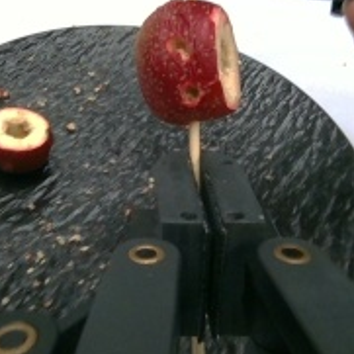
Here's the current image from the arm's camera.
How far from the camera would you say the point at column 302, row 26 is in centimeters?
34.0cm

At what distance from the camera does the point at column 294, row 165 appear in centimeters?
21.0cm

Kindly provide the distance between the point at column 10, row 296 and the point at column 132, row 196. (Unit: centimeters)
6.7cm

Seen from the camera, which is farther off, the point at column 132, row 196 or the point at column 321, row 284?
the point at column 132, row 196

